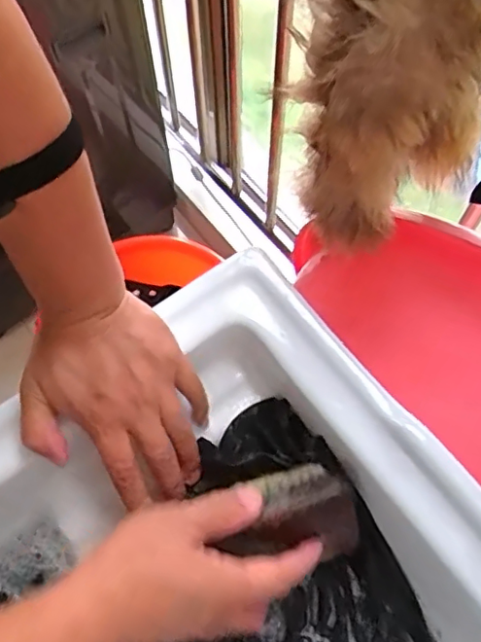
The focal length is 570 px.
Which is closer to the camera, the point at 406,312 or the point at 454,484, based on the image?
the point at 454,484

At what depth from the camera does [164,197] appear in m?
1.359

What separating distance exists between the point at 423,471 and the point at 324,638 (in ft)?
0.485

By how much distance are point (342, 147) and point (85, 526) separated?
351mm

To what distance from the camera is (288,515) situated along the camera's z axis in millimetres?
402

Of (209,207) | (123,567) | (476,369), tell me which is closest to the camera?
(123,567)

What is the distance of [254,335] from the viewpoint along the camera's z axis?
0.465 m

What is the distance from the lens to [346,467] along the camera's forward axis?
1.415 ft

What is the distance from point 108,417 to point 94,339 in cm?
5.5

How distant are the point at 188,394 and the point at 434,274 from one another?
0.756 feet

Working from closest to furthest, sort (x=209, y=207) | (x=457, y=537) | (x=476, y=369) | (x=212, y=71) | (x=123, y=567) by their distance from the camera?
(x=123, y=567) → (x=457, y=537) → (x=476, y=369) → (x=212, y=71) → (x=209, y=207)

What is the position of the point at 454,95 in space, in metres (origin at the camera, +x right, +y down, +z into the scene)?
(0.141, -0.149, 0.373)

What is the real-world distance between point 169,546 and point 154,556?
0.012 metres

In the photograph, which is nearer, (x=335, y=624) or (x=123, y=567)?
(x=123, y=567)

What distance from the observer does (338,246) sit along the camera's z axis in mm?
527

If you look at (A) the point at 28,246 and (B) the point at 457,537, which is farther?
(B) the point at 457,537

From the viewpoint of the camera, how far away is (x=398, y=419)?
0.419 m

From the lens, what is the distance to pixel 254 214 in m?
1.164

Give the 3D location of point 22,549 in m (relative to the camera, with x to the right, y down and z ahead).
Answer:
(-0.174, 0.180, 0.467)

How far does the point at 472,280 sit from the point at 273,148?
47.1 cm

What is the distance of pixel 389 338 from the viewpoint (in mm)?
533

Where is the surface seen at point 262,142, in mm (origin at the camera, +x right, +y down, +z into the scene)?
(48, -385, 1212)

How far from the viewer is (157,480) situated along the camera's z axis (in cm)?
42.5
